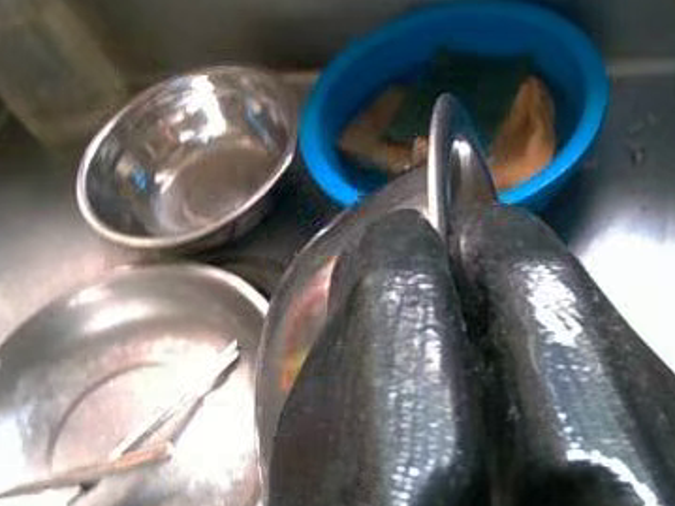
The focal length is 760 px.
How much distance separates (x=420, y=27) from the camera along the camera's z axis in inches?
16.64

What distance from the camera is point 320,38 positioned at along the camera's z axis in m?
0.467

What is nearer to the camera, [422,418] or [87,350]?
[422,418]

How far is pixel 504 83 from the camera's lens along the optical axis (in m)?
0.408

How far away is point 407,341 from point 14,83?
1.627ft

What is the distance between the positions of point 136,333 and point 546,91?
10.23 inches

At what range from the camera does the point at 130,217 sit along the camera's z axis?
1.543 ft

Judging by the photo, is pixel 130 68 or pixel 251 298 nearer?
pixel 251 298

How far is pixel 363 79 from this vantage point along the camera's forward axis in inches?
17.13

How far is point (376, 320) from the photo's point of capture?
6.5cm

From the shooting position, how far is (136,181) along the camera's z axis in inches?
18.65

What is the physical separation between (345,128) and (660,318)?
201 mm

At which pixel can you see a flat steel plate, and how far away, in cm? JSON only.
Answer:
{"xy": [72, 456], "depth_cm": 39.7}

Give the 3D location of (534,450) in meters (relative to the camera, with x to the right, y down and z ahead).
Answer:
(0.015, 0.015, 0.058)

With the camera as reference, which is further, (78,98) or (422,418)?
(78,98)

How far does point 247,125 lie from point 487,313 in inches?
15.66

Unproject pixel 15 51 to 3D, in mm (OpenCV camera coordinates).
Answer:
(-202, -126, 474)

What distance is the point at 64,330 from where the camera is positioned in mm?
426
